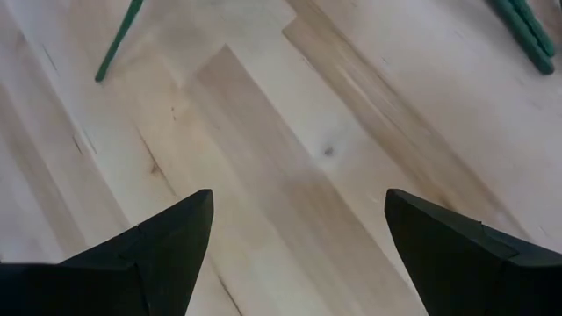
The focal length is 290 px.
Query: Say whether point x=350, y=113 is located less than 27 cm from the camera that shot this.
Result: Yes
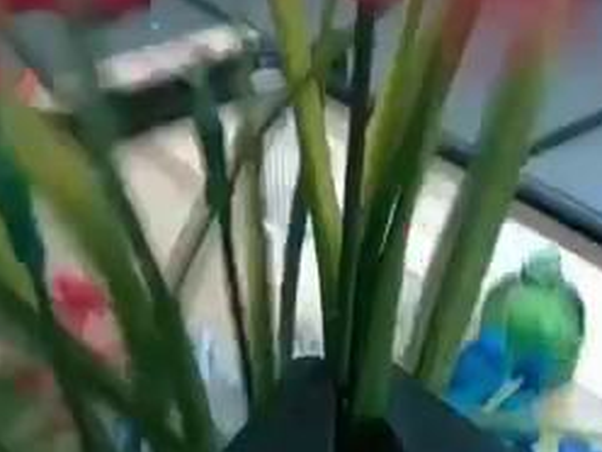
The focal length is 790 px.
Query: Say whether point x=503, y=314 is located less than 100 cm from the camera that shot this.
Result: Yes
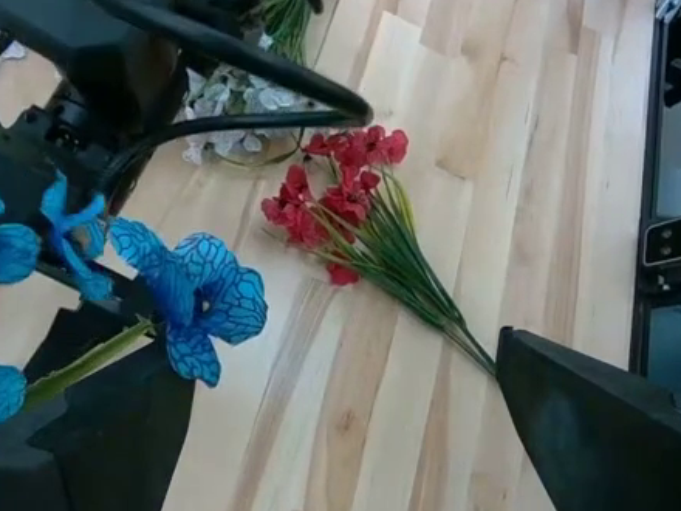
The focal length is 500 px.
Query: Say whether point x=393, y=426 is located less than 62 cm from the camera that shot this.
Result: Yes
